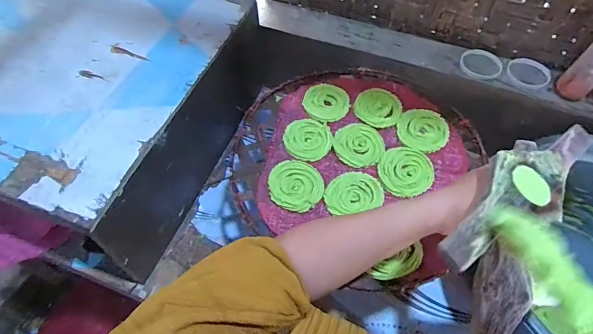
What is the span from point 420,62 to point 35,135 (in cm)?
75.6

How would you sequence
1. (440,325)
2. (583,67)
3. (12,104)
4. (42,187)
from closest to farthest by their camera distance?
(42,187)
(12,104)
(440,325)
(583,67)

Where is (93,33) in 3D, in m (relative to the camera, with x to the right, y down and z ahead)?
(-0.367, -0.241, 0.710)

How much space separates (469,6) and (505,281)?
648mm

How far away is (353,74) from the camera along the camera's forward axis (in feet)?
2.31

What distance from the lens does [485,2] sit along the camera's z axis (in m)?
0.81

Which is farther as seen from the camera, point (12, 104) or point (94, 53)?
point (94, 53)

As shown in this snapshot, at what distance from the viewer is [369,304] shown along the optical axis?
2.257 ft

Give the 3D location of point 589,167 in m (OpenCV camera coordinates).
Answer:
(0.555, 0.000, 0.743)

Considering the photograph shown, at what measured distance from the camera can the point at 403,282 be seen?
50.3cm

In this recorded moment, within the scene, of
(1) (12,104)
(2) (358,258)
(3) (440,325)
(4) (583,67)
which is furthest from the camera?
(4) (583,67)

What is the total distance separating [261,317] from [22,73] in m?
0.62

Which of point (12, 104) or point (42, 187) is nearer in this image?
point (42, 187)

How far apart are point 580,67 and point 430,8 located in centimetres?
32.0

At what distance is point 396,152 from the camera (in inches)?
23.91

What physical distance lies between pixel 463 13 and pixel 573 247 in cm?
53.1

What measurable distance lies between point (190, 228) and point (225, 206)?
79 mm

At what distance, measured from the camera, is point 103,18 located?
725mm

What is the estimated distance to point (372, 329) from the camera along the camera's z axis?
0.66m

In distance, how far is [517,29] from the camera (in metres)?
0.84

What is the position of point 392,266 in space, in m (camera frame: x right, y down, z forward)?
(0.123, 0.128, 0.502)

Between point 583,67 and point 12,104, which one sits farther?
point 583,67

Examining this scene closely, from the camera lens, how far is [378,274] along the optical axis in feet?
1.64
